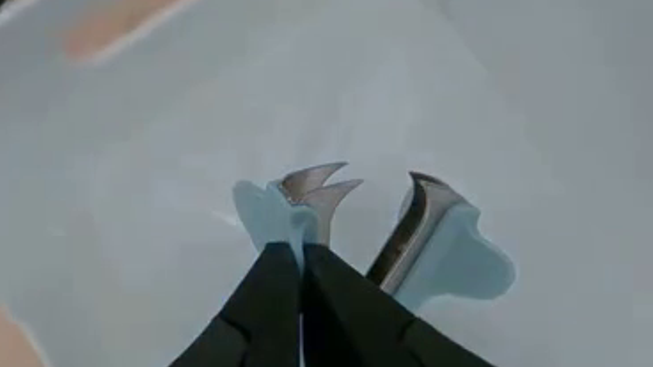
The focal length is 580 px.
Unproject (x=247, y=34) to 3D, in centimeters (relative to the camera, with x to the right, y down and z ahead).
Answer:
(-2.4, -4.5, 16.9)

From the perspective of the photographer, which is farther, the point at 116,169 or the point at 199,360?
the point at 116,169

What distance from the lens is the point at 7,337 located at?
16.5 centimetres

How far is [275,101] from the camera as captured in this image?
16.9cm

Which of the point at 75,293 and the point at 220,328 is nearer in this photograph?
the point at 220,328

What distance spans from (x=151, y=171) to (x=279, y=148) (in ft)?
0.13

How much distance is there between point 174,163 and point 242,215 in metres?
0.03

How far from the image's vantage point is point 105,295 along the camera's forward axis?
0.540ft

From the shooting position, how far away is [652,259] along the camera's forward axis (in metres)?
0.17

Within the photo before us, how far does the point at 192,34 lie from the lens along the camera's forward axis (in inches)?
6.59

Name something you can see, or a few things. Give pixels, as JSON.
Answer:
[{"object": "light blue stapler remover", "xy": [453, 257]}]

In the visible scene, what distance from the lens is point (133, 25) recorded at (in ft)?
0.55

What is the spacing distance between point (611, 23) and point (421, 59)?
53mm

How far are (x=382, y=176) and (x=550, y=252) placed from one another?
5.0 centimetres

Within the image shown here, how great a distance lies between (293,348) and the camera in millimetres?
68

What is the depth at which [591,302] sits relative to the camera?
0.17 m

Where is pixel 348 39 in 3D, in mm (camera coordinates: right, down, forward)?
(6, -42, 170)
